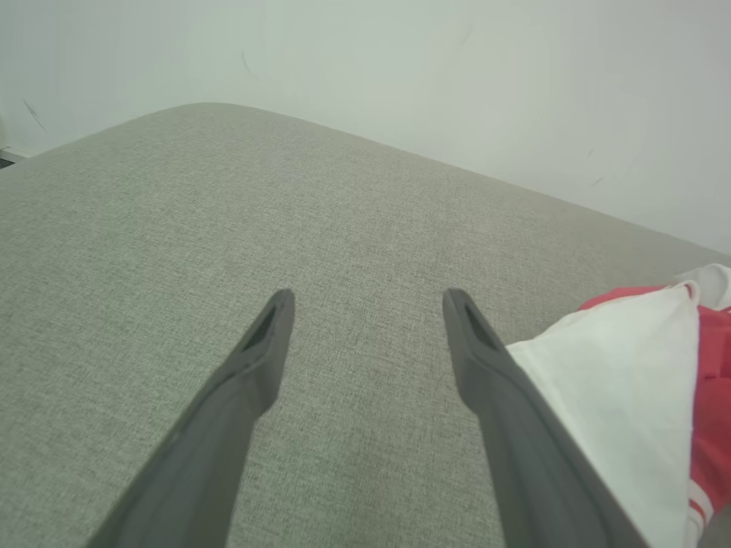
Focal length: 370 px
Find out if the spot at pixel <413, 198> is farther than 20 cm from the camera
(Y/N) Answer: Y.
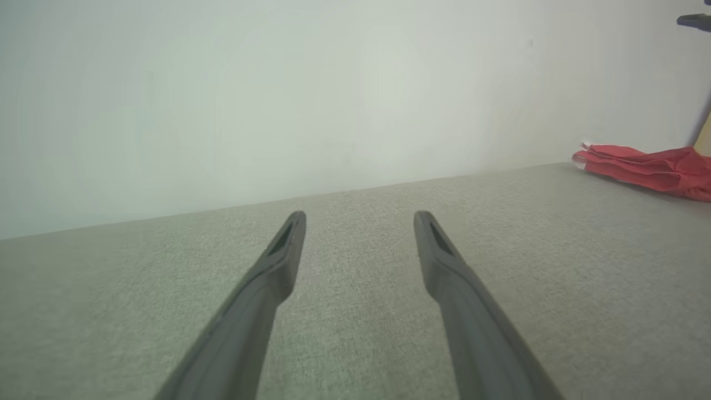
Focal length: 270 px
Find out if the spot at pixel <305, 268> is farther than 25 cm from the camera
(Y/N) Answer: N.
